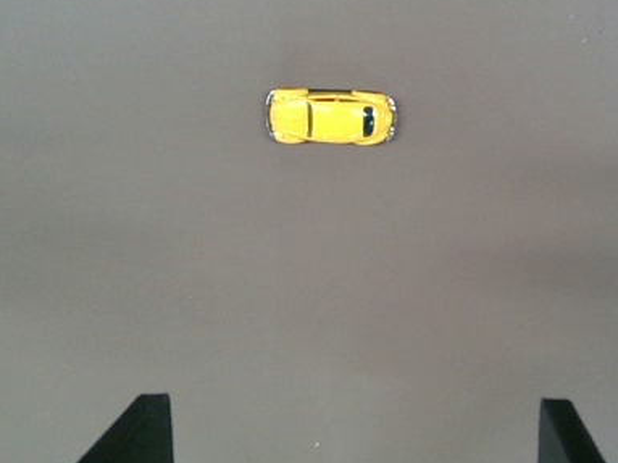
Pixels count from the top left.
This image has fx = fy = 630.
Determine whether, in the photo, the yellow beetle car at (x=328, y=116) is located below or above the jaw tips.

Above

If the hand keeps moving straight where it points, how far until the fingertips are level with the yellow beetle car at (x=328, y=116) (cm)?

36.9 cm

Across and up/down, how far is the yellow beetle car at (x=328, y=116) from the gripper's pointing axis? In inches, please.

Left by 1.9 in and up by 2.9 in

